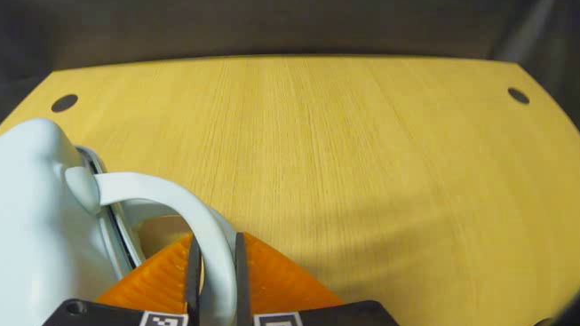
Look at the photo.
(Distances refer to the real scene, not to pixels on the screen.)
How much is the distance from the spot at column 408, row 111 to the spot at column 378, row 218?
Approximately 18.9 centimetres.
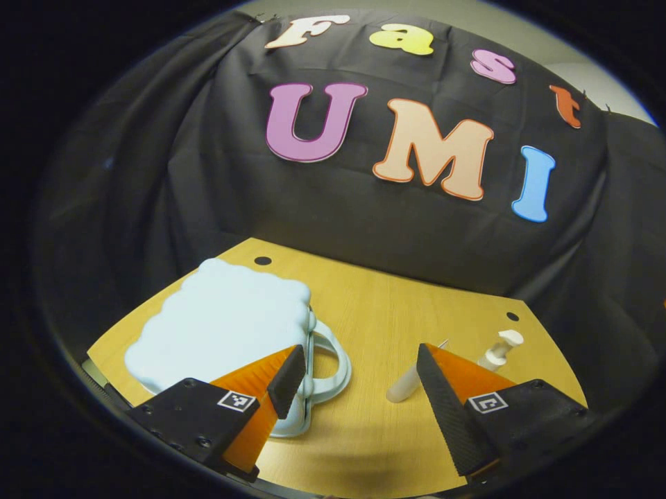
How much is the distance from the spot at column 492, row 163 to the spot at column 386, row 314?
Approximately 57.9 centimetres.
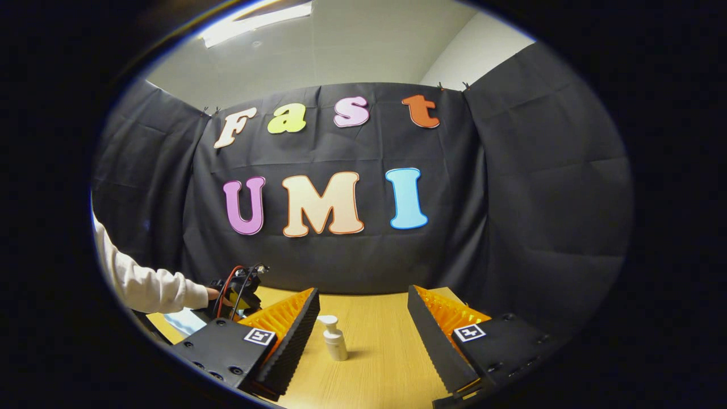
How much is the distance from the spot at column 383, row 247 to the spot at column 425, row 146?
Approximately 60.4 centimetres.
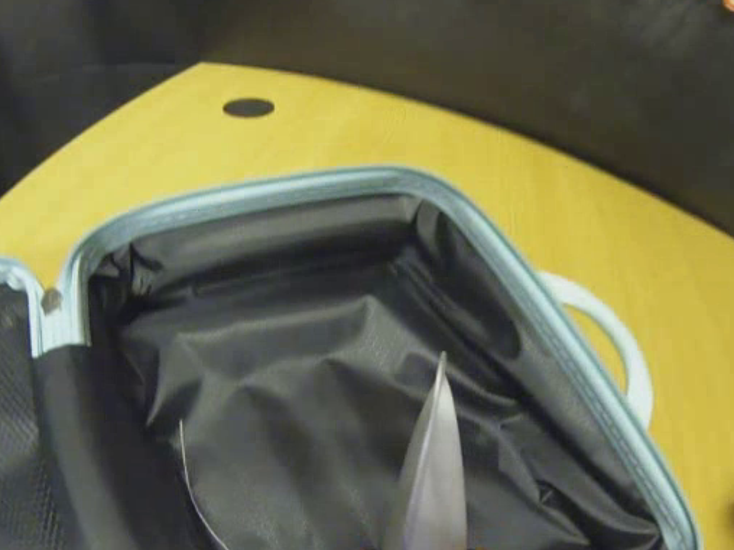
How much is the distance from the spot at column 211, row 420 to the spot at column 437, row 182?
Approximately 19.9 centimetres.
